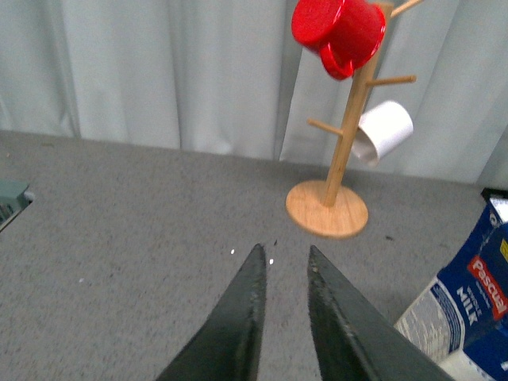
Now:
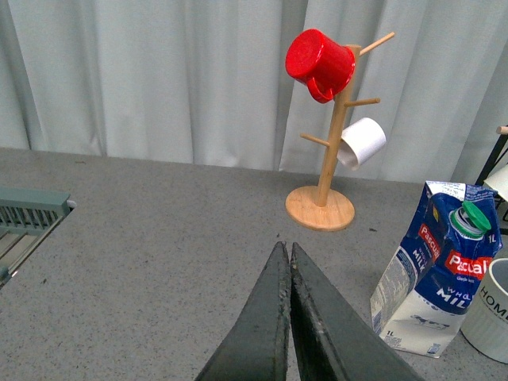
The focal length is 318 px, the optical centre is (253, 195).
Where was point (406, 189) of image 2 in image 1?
[428, 187]
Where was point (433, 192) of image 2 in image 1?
[504, 219]
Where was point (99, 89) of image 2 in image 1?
[66, 57]
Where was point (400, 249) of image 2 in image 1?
[436, 283]
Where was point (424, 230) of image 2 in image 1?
[477, 265]
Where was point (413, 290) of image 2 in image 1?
[460, 350]
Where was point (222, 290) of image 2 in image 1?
[202, 318]
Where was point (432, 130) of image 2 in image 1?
[464, 118]
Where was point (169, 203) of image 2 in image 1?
[147, 198]
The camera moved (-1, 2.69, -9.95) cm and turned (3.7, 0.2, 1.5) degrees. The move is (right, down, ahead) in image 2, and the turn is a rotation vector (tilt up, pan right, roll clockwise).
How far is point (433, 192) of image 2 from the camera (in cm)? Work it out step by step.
Match in image 1: (504, 219)
Lens distortion: small
With the camera's turn undone = (504, 219) rotated by (-3.7, -0.2, -1.5) degrees = (505, 233)
Parallax in x = 505 - 433 = 72 px
Pixels from centre = 505 - 253 = 252 px
Depth = (focal length * move right - pixels from centre * move ahead) / parallax = (318 * (-1) - 252 * (-9.95)) / 72 = (-318 - (-2507.4)) / 72 = 2189.4 / 72 = 30.4 cm
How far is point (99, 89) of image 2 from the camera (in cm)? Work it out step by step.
Match in image 1: (66, 57)
Lens distortion: small
With the camera's turn undone = (66, 57) rotated by (-3.7, -0.2, -1.5) degrees = (66, 85)
Parallax in x = 66 - 99 = -33 px
Pixels from centre = 66 - 253 = -187 px
Depth = (focal length * move right - pixels from centre * move ahead) / parallax = (318 * (-1) - (-187) * (-9.95)) / (-33) = (-318 - 1860.65) / (-33) = -2178.65 / (-33) = 66.0 cm
